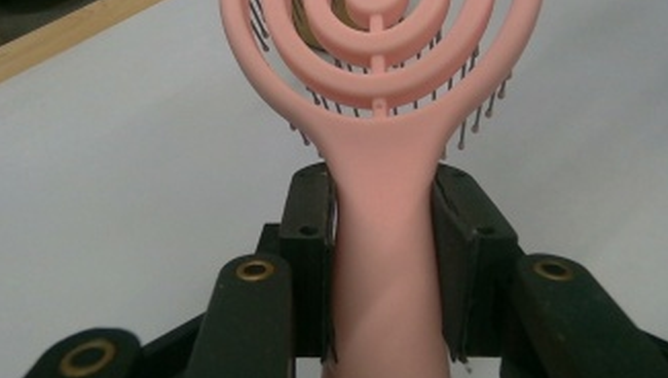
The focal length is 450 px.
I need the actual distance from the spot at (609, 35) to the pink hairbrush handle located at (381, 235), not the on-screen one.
0.279 meters
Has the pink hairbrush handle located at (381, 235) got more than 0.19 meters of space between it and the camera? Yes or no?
no
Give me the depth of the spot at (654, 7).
0.285 meters
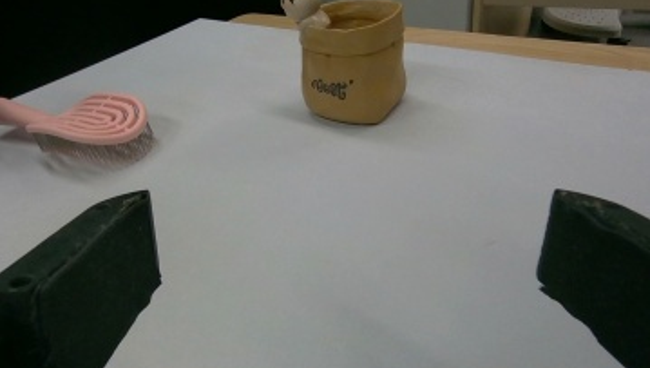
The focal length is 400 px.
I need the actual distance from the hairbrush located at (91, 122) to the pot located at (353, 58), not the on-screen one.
0.230 meters
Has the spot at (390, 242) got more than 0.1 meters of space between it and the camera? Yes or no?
yes
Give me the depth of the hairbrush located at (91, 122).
0.328 meters
